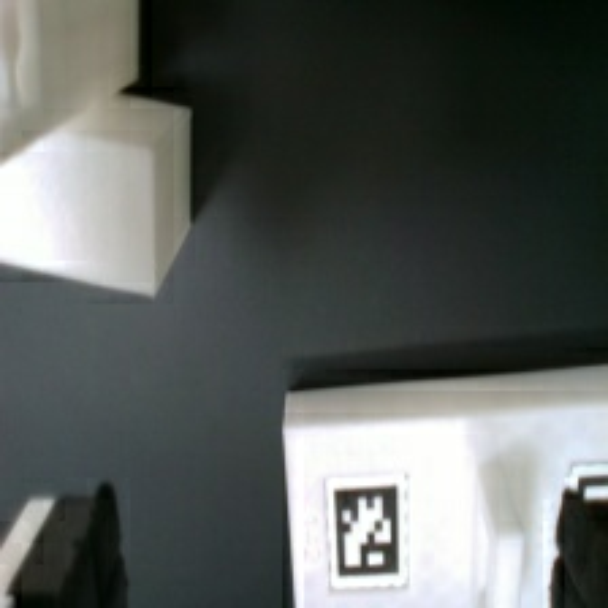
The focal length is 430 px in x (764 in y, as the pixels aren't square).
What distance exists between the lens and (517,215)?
0.126 metres

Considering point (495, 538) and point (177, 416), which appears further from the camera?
point (177, 416)

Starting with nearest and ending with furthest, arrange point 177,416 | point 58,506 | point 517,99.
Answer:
point 58,506, point 517,99, point 177,416

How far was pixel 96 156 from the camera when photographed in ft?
0.314

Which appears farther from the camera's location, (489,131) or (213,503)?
(213,503)

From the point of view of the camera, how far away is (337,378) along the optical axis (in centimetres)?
14.0

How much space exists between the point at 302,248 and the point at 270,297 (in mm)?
14

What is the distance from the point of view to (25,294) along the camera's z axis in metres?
0.138

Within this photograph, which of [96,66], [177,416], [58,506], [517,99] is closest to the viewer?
[58,506]

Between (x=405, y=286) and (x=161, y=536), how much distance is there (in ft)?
0.332

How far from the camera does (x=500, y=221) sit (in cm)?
12.7

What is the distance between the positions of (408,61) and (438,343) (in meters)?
0.050

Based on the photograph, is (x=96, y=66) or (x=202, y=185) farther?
(x=202, y=185)

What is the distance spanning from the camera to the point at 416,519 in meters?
0.134

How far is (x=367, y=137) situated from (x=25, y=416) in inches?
5.00

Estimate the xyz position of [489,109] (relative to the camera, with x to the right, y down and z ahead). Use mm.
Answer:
(51, -30, 120)

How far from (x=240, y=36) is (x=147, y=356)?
0.216ft

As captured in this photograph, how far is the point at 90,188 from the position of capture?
0.097m

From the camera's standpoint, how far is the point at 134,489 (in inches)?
6.03

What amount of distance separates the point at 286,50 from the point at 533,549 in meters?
0.113

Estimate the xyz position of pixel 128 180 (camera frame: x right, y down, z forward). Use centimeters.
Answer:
(-4.0, -1.5, 9.7)

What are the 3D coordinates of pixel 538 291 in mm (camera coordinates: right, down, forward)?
(70, -1, 131)

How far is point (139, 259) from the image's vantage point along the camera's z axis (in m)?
0.101
